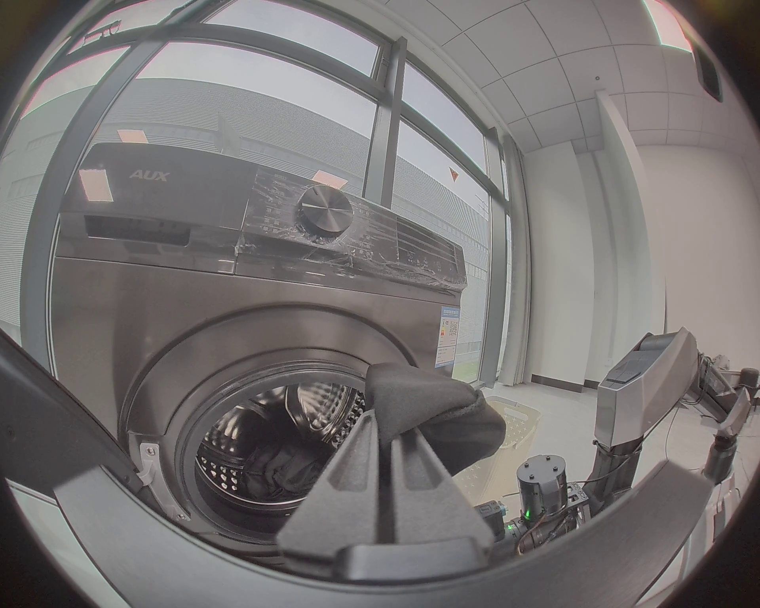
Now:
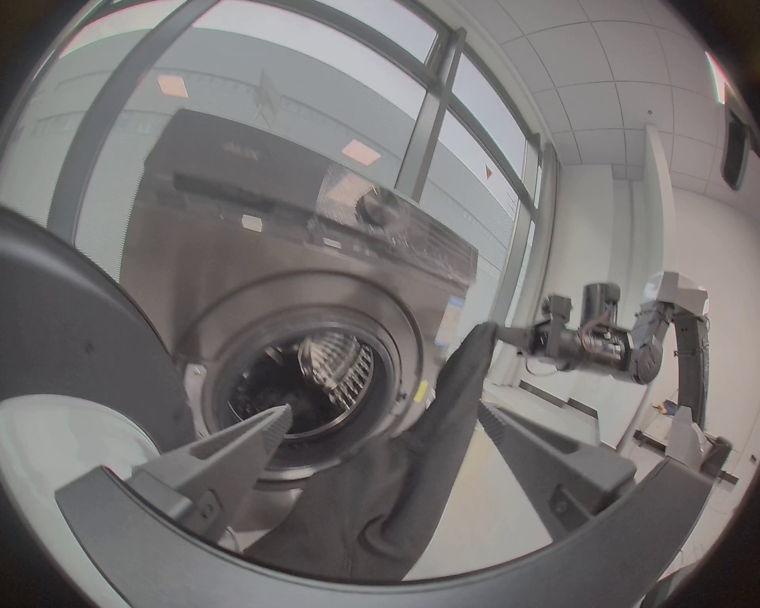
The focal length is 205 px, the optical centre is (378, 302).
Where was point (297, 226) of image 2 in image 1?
[225, 254]
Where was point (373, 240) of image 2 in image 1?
[327, 254]
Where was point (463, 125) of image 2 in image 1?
[419, 132]
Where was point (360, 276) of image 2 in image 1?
[319, 304]
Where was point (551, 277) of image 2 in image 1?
[538, 264]
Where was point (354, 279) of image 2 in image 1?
[312, 309]
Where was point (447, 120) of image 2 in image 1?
[402, 130]
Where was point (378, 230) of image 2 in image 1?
[330, 241]
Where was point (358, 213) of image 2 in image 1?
[299, 224]
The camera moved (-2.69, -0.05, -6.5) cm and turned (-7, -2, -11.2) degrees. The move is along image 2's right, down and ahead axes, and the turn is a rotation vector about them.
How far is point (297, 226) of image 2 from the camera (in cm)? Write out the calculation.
In image 1: (225, 254)
Lens distortion: too large to triangulate
Estimated depth ~ 22.0 cm
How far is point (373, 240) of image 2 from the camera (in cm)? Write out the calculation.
In image 1: (327, 254)
Lens distortion: small
Corrected for the turn = (327, 254) rotated by (7, 2, 11.2) degrees = (346, 219)
Parallax in x = 346 - 373 = -27 px
Pixels from centre = 346 - 378 = -32 px
Depth = (focal length * move right - pixels from centre * move ahead) / parallax = (205 * (-2.69) - (-32) * (-6.5)) / (-27) = (-551.45 - 208) / (-27) = -759.45 / (-27) = 28.1 cm
